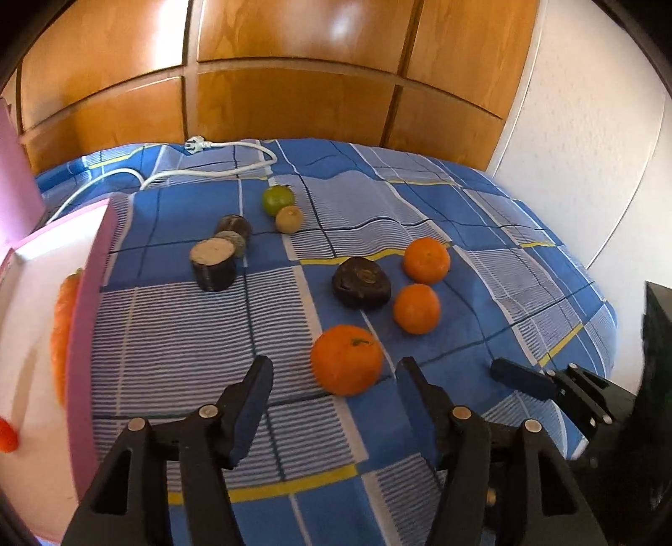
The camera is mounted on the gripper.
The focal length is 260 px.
[INFO] pixel (239,240) distance from viewpoint: 185 mm
[INFO] pixel (263,420) distance from viewpoint: 119 mm
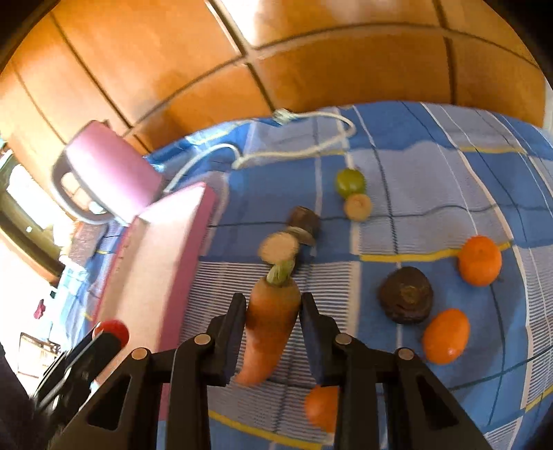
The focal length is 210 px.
[INFO] pixel (412,212) distance from viewpoint: 168 mm
[INFO] pixel (301,98) distance from viewpoint: 337 mm
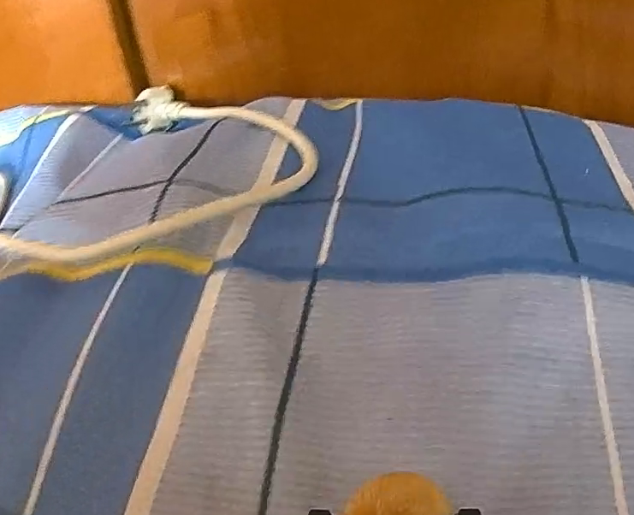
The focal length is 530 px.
[INFO] pixel (350,189) distance from viewpoint: 227 mm
[INFO] pixel (254,119) distance from viewpoint: 280 mm
